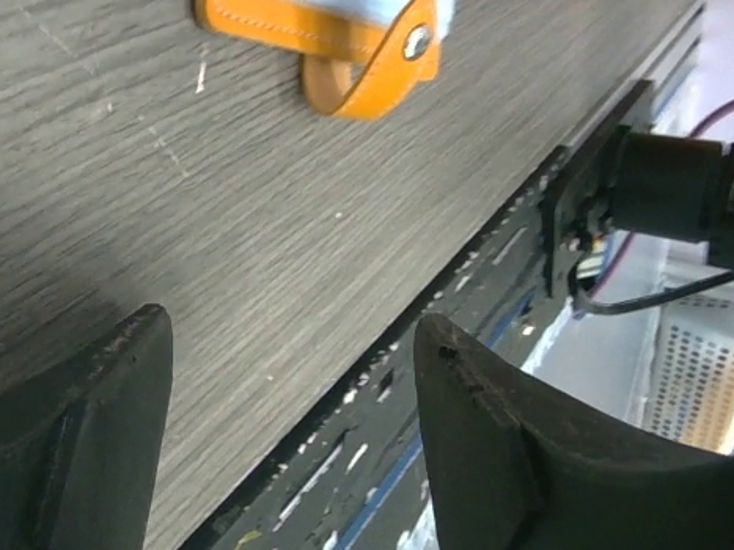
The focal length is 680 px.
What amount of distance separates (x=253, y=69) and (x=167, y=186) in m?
0.04

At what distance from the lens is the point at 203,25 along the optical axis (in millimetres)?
142

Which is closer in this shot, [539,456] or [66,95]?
[539,456]

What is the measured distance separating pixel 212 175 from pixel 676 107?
591mm

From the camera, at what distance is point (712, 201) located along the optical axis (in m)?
0.40

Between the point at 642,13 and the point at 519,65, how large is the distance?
215 mm

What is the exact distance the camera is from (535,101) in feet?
1.08

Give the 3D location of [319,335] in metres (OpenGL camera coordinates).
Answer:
(-0.015, -0.019, -0.215)

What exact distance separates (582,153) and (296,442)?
0.867ft

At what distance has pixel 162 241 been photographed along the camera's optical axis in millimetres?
149

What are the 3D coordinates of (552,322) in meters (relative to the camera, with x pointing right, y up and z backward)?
(0.113, -0.029, -0.434)

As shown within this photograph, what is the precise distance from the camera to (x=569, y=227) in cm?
39.4

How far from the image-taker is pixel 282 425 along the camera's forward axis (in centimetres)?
21.0

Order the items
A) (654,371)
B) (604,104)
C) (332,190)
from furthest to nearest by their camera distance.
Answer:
1. (654,371)
2. (604,104)
3. (332,190)

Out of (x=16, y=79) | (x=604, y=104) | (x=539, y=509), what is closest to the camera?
(x=539, y=509)

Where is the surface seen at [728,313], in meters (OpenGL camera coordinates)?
(0.390, -0.041, -0.777)

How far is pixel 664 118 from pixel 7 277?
58.5 cm

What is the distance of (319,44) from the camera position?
0.17 meters

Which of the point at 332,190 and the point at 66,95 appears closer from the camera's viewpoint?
the point at 66,95

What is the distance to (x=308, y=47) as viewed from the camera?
166 millimetres

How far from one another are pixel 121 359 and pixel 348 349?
0.425 feet

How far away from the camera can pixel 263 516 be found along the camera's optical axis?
0.698 ft

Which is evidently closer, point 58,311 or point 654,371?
point 58,311
